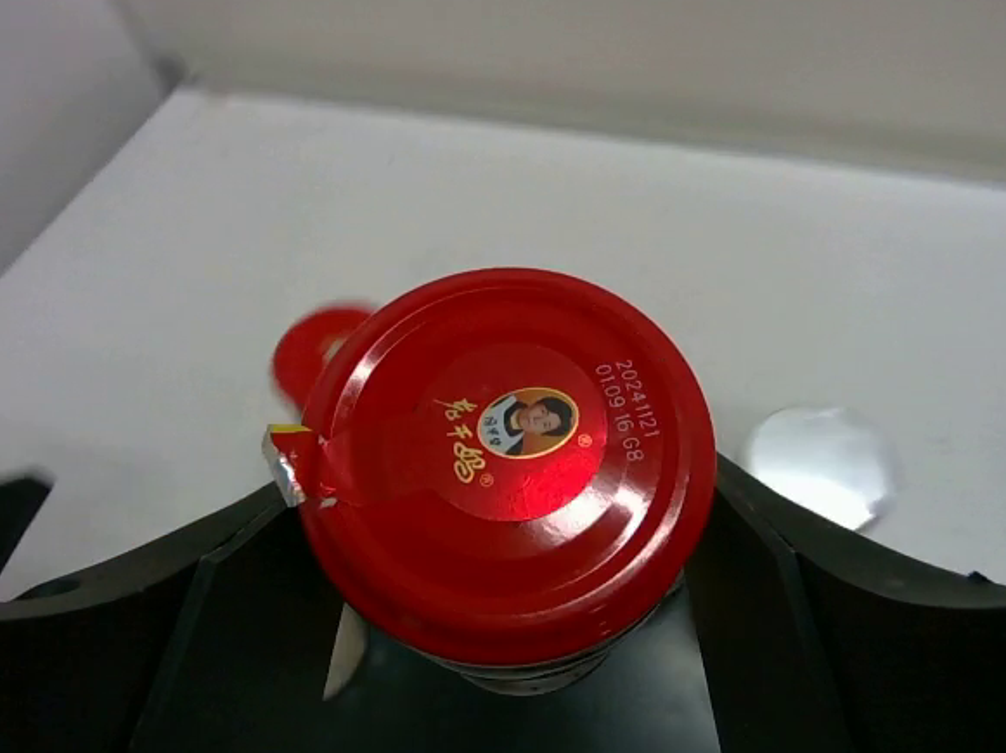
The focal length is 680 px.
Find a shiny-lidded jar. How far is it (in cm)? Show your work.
Position in the image: (496, 464)
Endpoints: (391, 634), (586, 282)
Apparent size = √((586 - 391)² + (634 - 282)²) = 402 px
Real size ≈ 6.4 cm
Depth = focal length × real size / apparent size = 680 × 6.4 / 402 = 10.8 cm
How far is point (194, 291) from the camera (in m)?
0.558
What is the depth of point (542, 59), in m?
0.606
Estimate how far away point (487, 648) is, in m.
0.093
